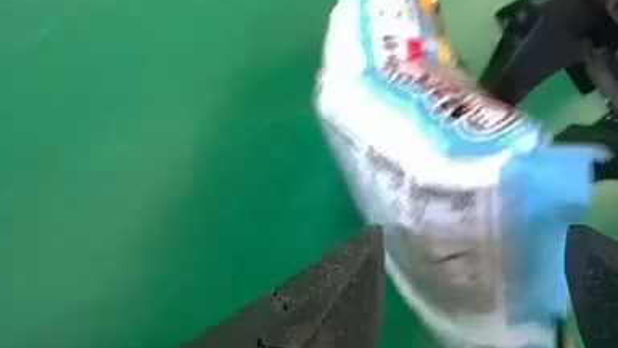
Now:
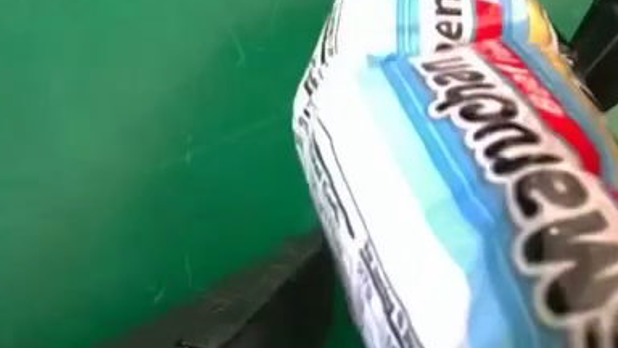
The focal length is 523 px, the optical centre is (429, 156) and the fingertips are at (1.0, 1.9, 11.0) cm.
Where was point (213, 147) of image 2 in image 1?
[247, 136]
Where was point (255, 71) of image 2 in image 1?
[267, 91]
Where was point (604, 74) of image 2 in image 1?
[509, 80]
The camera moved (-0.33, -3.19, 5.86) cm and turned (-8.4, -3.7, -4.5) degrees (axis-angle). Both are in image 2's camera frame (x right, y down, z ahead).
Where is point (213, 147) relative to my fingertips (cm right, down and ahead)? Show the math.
Match in image 1: (247, 136)
Lens distortion: small
Corrected for the turn = (247, 136) rotated by (8.4, 3.7, 4.5) degrees = (286, 46)
Shift in y = 46 − 147 = -101 px
Pixels from centre = 46 − 156 = -110 px
Depth = (focal length × move down − pixels from centre × move ahead) ÷ shift = (523 × (-3.19) − (-110) × 5.86) ÷ (-101) = (-1668.37 − (-644.6)) ÷ (-101) = -1023.77 ÷ (-101) = 10.1 cm
Right of the camera = (x − centre x) × depth ÷ focal length = (213 − 429) × 10.1 ÷ 523 = -4.2 cm
Down from the camera = (y − centre y) × depth ÷ focal length = (147 − 156) × 10.1 ÷ 523 = -0.2 cm
Offset = (right, down, depth) − fingertips = (-4.2, -0.2, 10.1) − (1.0, 1.9, 11.0) = (-5.2, -2.1, -0.9) cm
Would the fingertips close on that exact spot? no
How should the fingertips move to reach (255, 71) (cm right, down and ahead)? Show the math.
Match in image 1: (267, 91)
Lens distortion: small
Corrected for the turn = (267, 91) rotated by (8.4, 3.7, 4.5) degrees = (308, 2)
Shift in y = 2 − 71 = -69 px
Pixels from centre = 2 − 156 = -154 px
Depth = (focal length × move down − pixels from centre × move ahead) ÷ shift = (523 × (-3.19) − (-154) × 5.86) ÷ (-69) = (-1668.37 − (-902.44)) ÷ (-69) = -765.93 ÷ (-69) = 11.1 cm
Right of the camera = (x − centre x) × depth ÷ focal length = (255 − 429) × 11.1 ÷ 523 = -3.7 cm
Down from the camera = (y − centre y) × depth ÷ focal length = (71 − 156) × 11.1 ÷ 523 = -1.8 cm
Offset = (right, down, depth) − fingertips = (-3.7, -1.8, 11.1) − (1.0, 1.9, 11.0) = (-4.7, -3.7, 0.1) cm
Would the fingertips close on that exact spot? no
